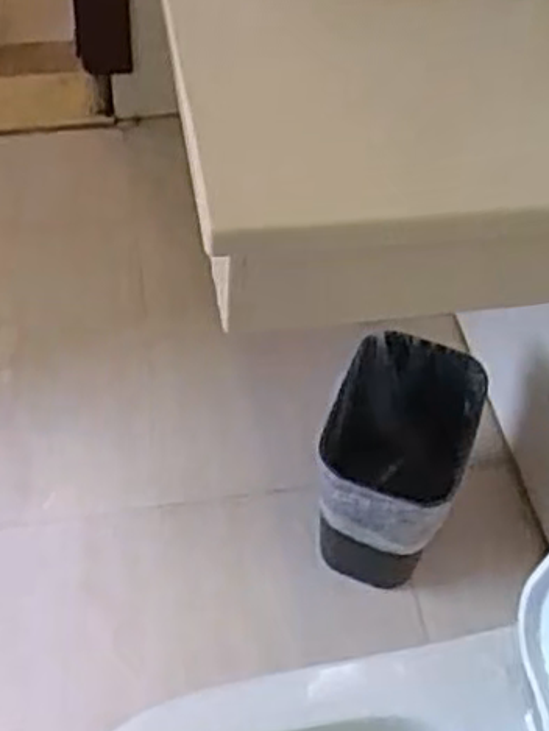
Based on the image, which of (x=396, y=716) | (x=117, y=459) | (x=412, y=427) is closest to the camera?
(x=396, y=716)

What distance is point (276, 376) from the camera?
1475mm

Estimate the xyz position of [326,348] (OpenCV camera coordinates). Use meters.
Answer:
(0.078, -0.027, 1.472)

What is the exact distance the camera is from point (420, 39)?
96.2cm

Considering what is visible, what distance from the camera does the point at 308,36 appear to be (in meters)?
0.99

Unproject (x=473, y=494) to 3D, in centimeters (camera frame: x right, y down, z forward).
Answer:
(28.1, 18.1, 140.2)

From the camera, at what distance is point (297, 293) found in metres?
0.81

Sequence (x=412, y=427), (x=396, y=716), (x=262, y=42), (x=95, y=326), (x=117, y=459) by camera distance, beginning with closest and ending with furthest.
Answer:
(x=396, y=716) → (x=262, y=42) → (x=412, y=427) → (x=117, y=459) → (x=95, y=326)

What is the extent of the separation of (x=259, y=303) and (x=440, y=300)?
15.2 centimetres

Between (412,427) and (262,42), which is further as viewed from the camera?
(412,427)

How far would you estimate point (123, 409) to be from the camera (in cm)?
147.0

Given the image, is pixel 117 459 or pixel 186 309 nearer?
pixel 117 459

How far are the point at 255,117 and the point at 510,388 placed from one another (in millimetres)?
604

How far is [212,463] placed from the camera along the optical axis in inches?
54.53

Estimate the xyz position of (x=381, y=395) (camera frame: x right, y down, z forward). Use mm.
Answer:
(135, 36, 1245)

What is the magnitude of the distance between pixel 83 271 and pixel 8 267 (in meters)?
0.13

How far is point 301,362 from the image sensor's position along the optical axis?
1484mm

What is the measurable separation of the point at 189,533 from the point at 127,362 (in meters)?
0.32

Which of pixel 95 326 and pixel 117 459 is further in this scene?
pixel 95 326

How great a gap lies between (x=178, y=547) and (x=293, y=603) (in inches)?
6.90

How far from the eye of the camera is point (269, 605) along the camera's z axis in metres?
1.26

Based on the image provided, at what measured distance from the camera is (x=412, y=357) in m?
1.23

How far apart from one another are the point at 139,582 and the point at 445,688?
1.924ft
